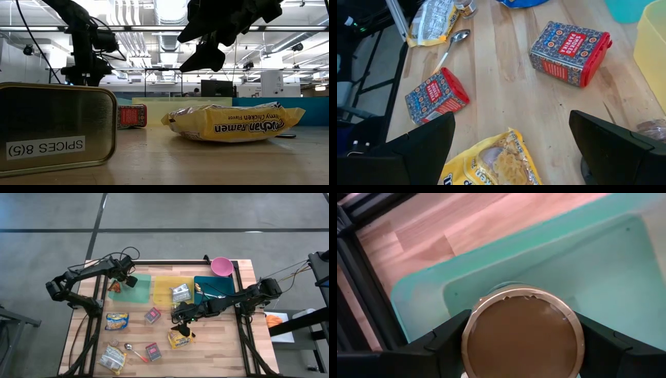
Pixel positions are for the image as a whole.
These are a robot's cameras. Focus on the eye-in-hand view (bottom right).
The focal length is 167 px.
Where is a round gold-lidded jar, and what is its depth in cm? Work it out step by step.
Pixel: (522, 334)
Edges: (463, 331), (582, 331)
Size in pixels = 582 - 463 = 119 px
Physical size ≈ 5.6 cm
Depth = focal length * physical size / size in pixels = 167 * 5.6 / 119 = 7.9 cm
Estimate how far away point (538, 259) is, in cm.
18.3
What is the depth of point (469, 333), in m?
0.08
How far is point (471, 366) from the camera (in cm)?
7.8
